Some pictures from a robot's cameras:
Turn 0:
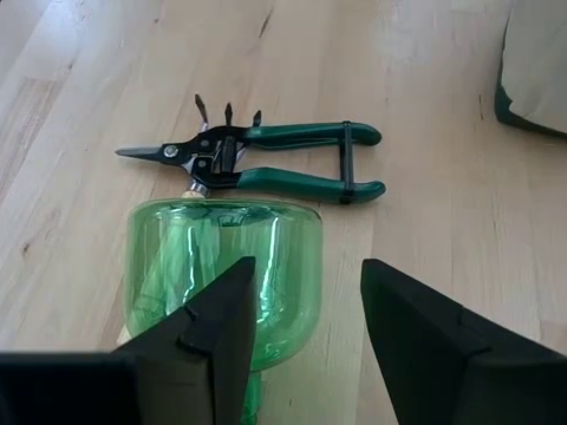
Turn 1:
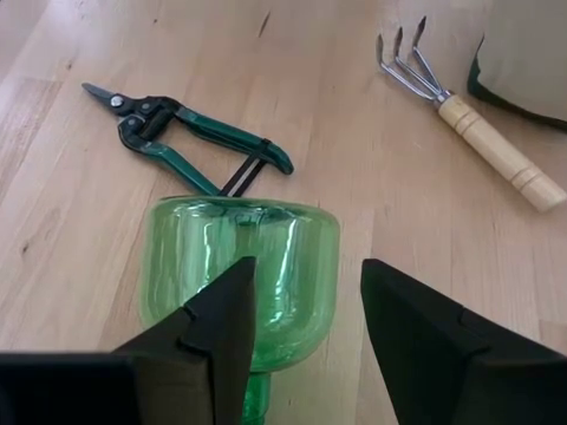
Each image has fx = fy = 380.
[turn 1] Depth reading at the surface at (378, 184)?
Close to 239 mm.
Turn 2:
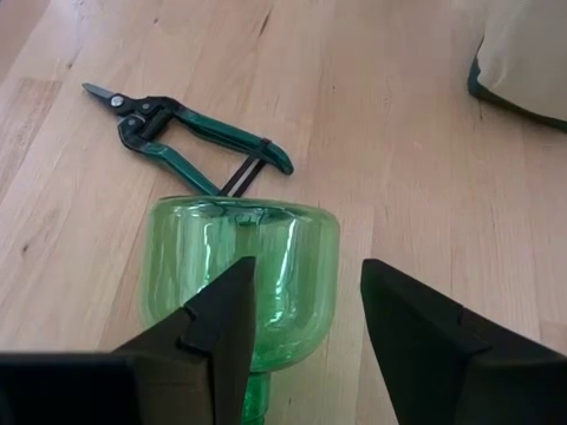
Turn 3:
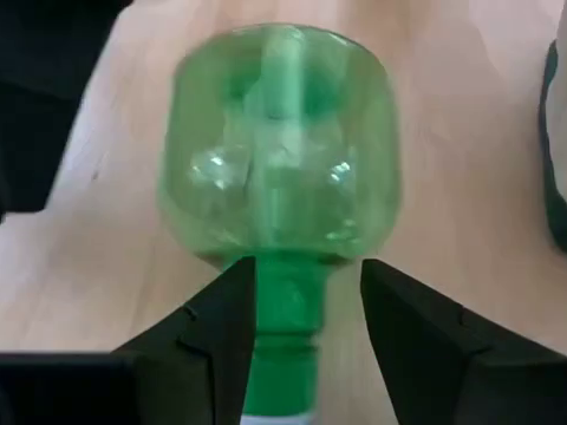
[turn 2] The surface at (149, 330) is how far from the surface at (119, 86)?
approx 253 mm
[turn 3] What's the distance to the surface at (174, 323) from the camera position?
Roughly 69 mm.
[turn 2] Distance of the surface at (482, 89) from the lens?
I'd say 259 mm.
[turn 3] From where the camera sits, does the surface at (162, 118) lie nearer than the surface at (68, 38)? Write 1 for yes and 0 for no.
0
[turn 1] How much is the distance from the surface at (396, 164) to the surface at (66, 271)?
It comes to 208 mm.
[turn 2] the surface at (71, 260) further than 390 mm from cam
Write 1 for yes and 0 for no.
0
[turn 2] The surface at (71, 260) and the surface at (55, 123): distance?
Estimated: 103 mm.
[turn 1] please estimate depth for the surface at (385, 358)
Somewhere near 89 mm.
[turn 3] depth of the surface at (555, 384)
Its depth is about 42 mm.
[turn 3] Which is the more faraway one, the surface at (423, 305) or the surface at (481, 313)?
That would be the surface at (481, 313).
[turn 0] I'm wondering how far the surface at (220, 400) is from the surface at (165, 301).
Straight line: 74 mm.
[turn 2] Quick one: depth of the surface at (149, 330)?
66 mm from the camera.
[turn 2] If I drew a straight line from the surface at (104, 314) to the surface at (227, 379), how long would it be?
Around 163 mm, point to point.
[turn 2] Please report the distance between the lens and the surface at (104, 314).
Roughly 209 mm from the viewpoint.
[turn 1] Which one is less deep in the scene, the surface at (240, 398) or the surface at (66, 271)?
The surface at (240, 398) is the nearer one.
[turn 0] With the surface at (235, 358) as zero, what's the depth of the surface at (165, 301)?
56 mm, approximately.
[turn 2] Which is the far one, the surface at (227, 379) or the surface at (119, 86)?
Farther: the surface at (119, 86)
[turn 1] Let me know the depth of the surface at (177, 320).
Estimated at 70 mm.
